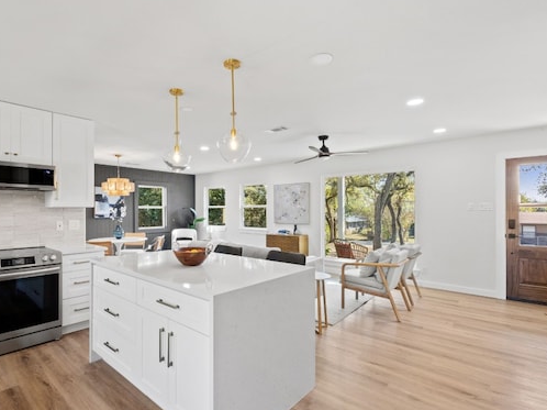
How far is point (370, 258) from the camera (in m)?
4.078
